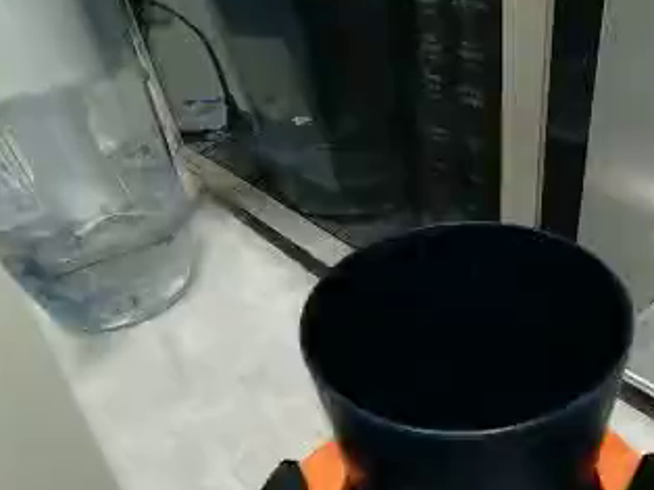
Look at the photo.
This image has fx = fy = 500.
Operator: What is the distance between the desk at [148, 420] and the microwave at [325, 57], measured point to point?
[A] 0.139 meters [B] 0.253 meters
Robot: [B] 0.253 meters
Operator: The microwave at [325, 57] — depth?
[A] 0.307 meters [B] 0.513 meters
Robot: [A] 0.307 meters
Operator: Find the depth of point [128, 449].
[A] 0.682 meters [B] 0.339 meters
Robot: [B] 0.339 meters
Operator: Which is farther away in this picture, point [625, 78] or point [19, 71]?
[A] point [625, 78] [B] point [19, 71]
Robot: [B] point [19, 71]
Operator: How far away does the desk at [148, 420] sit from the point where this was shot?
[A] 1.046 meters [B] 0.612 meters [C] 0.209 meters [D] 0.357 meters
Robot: [D] 0.357 meters
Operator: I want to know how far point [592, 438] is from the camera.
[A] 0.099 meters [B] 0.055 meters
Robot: [A] 0.099 meters
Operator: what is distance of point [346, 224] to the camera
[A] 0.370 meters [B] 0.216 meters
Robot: [A] 0.370 meters
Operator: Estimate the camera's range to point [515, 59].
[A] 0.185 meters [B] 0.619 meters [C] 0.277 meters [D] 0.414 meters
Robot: [A] 0.185 meters
